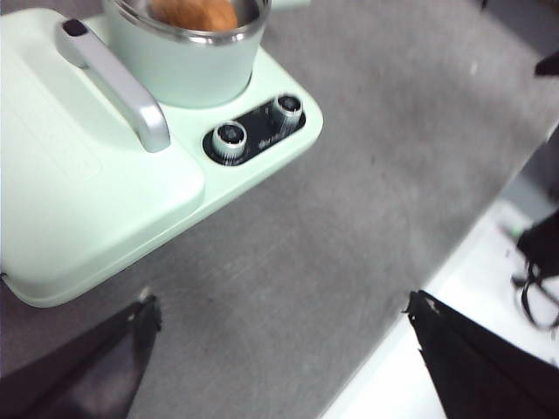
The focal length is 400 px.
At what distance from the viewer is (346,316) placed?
1.356 ft

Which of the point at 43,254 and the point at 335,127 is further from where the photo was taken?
the point at 335,127

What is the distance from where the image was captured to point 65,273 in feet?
0.924

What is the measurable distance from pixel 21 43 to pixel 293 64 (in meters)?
0.344

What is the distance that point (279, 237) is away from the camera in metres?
0.436

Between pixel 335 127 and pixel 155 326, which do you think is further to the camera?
pixel 335 127

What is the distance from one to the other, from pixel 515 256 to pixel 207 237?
0.395 meters

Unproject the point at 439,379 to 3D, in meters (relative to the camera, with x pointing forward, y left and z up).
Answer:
(0.103, -0.040, -0.044)

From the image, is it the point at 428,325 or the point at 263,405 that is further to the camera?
the point at 263,405

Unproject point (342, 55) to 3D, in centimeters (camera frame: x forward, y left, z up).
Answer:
(62.6, -8.9, 24.4)

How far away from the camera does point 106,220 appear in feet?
0.988

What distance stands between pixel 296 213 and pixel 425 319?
35.2 centimetres

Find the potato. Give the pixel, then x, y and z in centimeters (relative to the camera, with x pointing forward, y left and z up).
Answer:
[194,13], at (38.3, 8.8, 18.9)

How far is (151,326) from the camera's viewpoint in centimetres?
11.8

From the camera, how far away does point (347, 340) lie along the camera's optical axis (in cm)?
40.1

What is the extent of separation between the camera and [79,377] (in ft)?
0.272

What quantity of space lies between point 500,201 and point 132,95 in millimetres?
496

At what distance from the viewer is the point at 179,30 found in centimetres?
33.9
